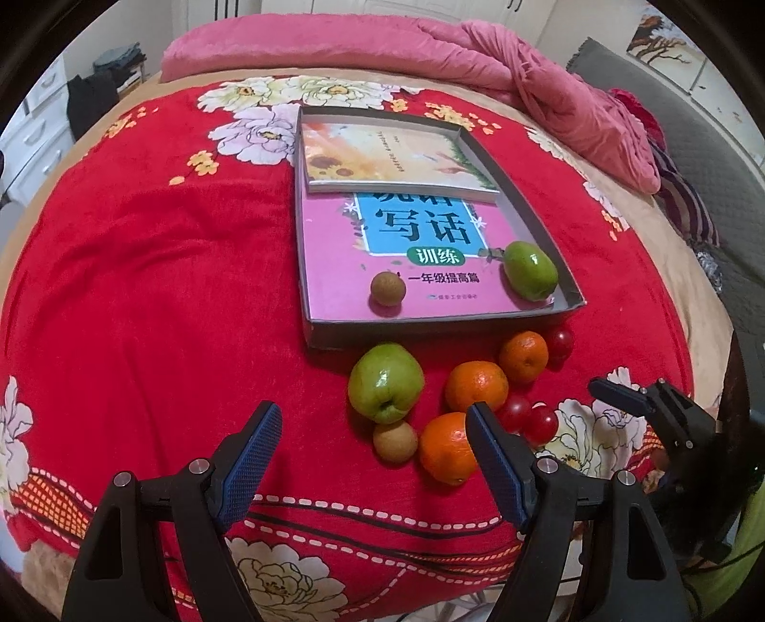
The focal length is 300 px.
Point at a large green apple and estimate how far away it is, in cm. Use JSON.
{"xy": [386, 381], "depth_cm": 14.7}
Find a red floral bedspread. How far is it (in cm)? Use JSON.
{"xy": [152, 307], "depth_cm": 16.5}
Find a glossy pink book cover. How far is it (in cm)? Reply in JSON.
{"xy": [442, 245], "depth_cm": 23.8}
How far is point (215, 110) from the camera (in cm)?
27.7
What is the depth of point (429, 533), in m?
0.14
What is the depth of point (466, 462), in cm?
14.3
